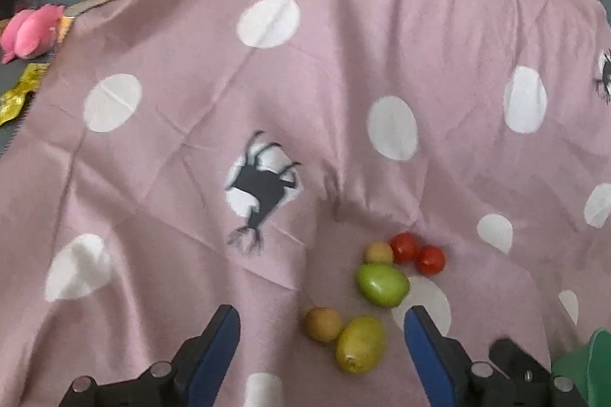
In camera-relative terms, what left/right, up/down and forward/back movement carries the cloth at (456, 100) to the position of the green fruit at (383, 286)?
left: 9.4 centimeters, down: 18.3 centimeters and back: 4.7 centimeters

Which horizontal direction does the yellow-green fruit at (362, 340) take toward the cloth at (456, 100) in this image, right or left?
right

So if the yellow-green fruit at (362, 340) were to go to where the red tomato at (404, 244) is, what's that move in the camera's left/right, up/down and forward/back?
right: 4.8 centimeters, up: 6.0 centimeters and forward: 8.1 centimeters

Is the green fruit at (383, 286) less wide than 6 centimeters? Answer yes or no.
yes

